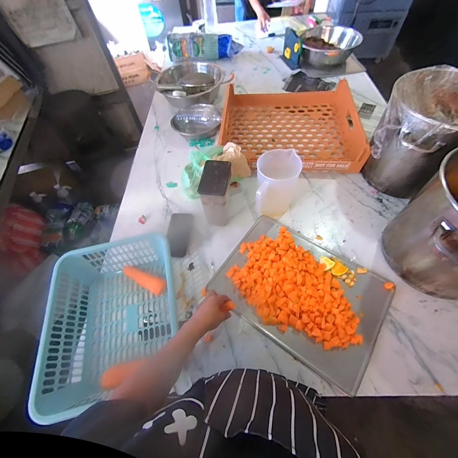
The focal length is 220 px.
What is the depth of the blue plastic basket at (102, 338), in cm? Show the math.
Edges: (163, 236), (32, 421)
Real size ≈ 60.9 cm
Size in the image = sqrt((163 - 32)^2 + (421 - 236)^2) = 227 px
Depth = focal length * real size / size in the image = 220 * 60.9 / 227 = 59.0 cm
